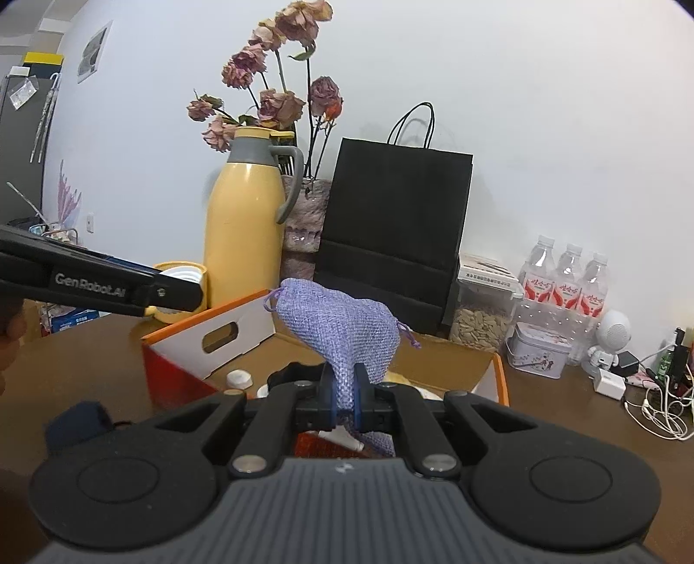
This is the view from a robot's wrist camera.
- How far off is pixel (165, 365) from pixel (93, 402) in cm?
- 8.2 centimetres
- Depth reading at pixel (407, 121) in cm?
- 59.8 centimetres
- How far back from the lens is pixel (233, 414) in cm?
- 7.5 centimetres
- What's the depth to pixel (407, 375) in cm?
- 41.1 centimetres
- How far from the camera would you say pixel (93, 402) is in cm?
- 20.7 centimetres
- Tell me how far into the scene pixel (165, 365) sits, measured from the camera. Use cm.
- 24.5 centimetres
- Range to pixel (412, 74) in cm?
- 56.7 centimetres
